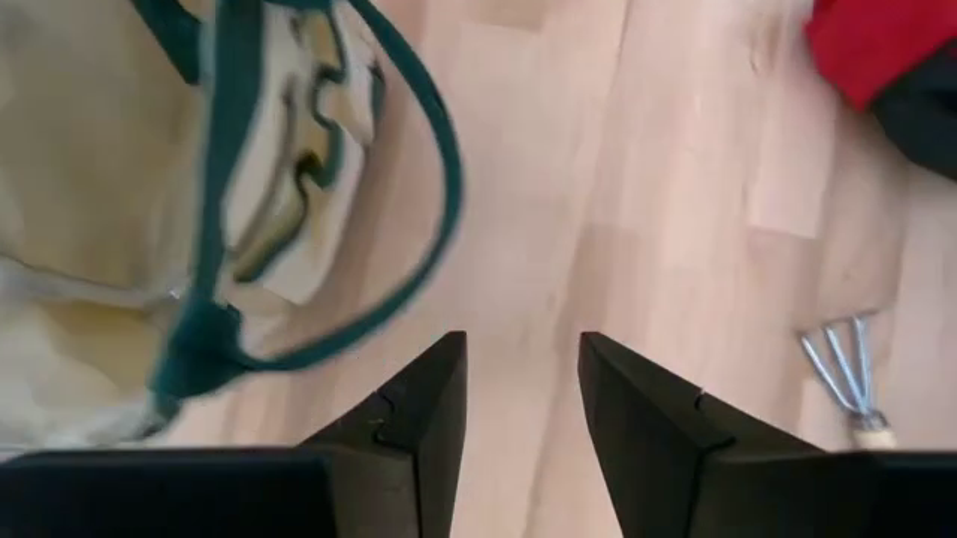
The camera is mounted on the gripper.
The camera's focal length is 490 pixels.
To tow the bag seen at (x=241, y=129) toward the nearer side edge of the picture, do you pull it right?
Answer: no
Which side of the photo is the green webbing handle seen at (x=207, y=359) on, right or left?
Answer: left
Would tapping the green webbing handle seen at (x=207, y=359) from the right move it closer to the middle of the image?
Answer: no
